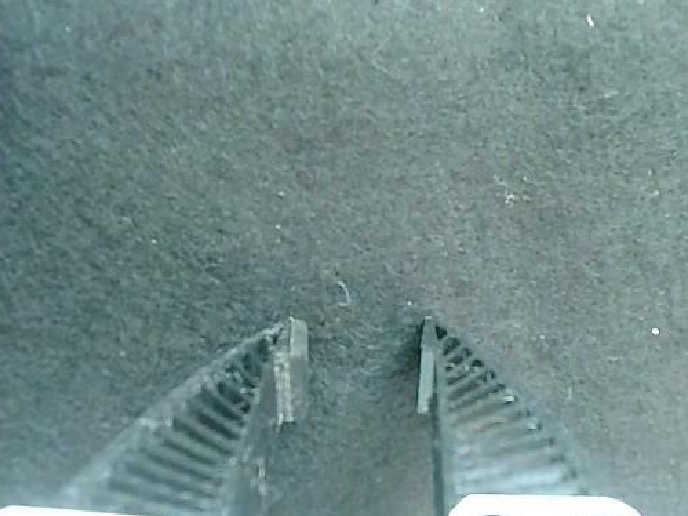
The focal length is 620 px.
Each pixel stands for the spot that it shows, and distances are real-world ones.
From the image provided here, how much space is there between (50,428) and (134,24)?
0.087m

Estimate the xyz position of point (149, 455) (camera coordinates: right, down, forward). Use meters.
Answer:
(-0.031, 0.032, 0.103)

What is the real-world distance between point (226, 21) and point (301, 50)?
16mm

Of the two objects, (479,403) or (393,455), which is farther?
(393,455)

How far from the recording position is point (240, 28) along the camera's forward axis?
12.9cm

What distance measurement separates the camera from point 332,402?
0.139m

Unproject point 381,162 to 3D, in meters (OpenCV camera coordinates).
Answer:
(0.008, -0.021, 0.134)

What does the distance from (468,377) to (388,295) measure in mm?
26

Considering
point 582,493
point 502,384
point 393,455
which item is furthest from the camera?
point 393,455

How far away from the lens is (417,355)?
0.139 meters

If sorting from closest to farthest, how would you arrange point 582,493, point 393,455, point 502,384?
point 582,493
point 502,384
point 393,455

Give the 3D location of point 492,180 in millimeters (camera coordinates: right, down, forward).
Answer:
(33, -17, 137)

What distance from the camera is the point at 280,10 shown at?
129 millimetres

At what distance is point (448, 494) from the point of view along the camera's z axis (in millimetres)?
97

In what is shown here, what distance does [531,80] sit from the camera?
0.136 metres

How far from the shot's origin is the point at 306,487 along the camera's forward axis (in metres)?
0.140

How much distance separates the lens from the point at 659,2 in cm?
13.7

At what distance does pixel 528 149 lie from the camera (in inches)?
5.40

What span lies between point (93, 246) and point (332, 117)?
57 millimetres

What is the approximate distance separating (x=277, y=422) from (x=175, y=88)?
0.072 m

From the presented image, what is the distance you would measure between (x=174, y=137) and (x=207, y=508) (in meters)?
0.073

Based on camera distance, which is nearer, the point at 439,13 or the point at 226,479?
the point at 226,479
